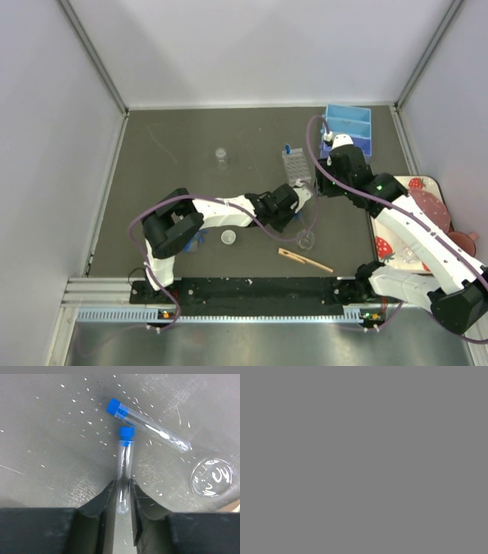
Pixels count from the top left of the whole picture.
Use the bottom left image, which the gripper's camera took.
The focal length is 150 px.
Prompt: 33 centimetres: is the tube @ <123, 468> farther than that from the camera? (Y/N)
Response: N

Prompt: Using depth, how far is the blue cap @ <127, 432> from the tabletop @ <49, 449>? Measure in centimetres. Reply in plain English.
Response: ~7.8 centimetres

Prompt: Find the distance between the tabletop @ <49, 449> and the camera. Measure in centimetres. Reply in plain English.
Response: Its depth is about 14.2 centimetres.

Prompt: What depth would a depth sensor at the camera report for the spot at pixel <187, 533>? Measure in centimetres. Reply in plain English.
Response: Roughly 3.1 centimetres.

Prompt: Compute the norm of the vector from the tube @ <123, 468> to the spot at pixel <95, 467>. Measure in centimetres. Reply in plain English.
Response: Somewhere around 2.9 centimetres.

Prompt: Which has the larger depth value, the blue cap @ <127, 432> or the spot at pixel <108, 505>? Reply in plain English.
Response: The more distant is the blue cap @ <127, 432>.

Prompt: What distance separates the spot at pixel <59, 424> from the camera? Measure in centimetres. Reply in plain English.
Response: Looks like 13.6 centimetres.

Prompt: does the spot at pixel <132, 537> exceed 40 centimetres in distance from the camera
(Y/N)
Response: N

